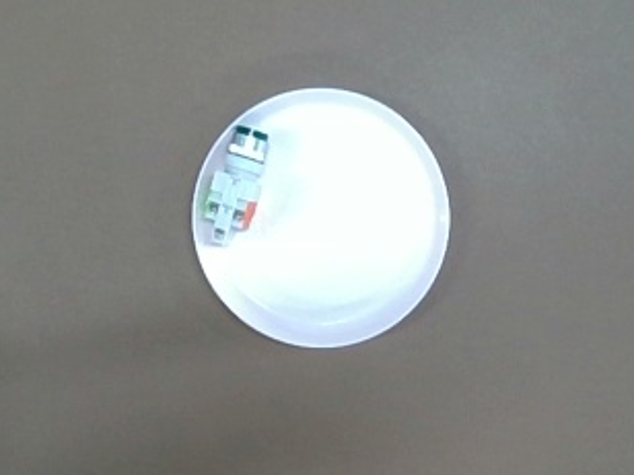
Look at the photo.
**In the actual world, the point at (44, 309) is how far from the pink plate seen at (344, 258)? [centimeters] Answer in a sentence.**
The Euclidean distance from the point at (44, 309) to the pink plate seen at (344, 258) measures 23.2 centimeters.

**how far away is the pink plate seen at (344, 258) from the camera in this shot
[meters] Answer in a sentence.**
Looking through the camera, the pink plate seen at (344, 258) is about 0.596 meters away.

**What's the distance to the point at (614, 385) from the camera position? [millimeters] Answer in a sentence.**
From where the picture was taken, the point at (614, 385) is about 593 millimeters away.

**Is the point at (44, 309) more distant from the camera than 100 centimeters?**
No

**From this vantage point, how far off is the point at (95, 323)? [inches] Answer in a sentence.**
The distance from the camera to the point at (95, 323) is 24.0 inches.

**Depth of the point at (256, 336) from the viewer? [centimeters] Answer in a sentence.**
The distance from the camera to the point at (256, 336) is 60.4 centimeters.

